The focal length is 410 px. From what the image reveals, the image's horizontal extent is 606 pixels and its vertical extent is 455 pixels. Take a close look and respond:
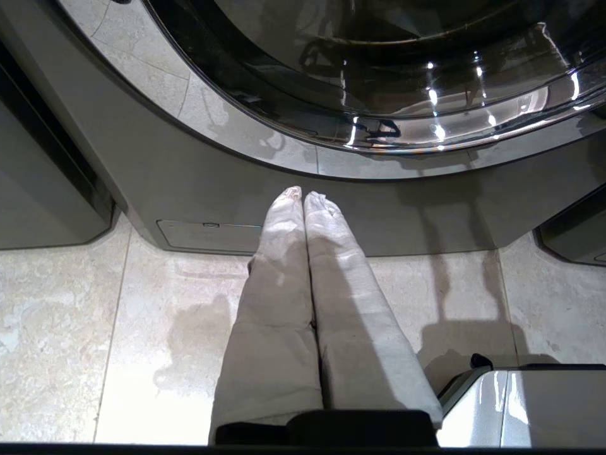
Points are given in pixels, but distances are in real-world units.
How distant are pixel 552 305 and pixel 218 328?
1.870ft

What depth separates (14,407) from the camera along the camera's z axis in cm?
60.2

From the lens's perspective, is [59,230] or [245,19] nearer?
[245,19]

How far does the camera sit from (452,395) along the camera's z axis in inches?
17.34

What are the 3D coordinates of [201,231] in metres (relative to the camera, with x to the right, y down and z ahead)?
(-0.152, 0.006, 0.609)

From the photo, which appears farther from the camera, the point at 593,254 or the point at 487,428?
the point at 593,254

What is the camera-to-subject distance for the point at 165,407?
623 millimetres

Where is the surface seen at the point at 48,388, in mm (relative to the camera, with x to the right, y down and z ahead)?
(-401, 255, 616)

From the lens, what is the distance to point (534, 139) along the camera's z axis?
0.401m

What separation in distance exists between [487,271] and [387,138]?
1.518ft

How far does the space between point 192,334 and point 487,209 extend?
481 millimetres

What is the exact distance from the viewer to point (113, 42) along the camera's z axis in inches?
11.04

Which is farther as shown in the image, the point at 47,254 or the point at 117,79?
the point at 47,254

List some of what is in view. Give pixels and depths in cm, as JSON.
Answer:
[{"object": "dryer", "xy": [365, 209], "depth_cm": 55.1}]

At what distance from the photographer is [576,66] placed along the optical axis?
359 mm

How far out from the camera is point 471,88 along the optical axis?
38.3cm

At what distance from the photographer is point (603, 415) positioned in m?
0.427

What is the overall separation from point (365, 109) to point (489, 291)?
493mm
